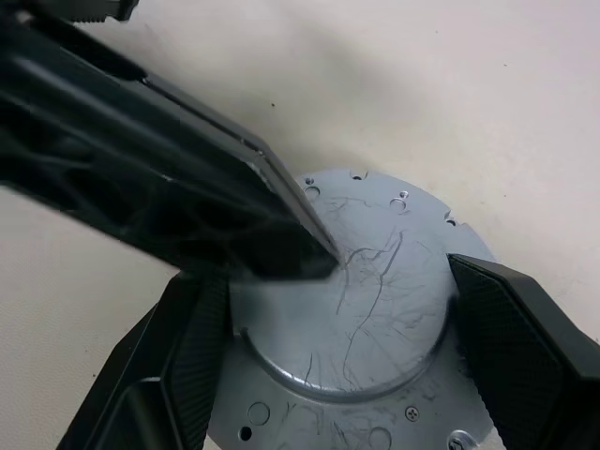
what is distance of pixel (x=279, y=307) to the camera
3.3 inches.
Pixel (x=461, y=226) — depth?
4.0 inches.
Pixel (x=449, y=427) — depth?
3.0 inches.
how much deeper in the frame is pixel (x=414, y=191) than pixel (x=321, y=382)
1.1 inches.
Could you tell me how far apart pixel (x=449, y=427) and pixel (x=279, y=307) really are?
1.7 inches.
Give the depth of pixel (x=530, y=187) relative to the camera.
5.7 inches.
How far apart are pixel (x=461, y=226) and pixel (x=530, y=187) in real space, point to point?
2.6 inches.
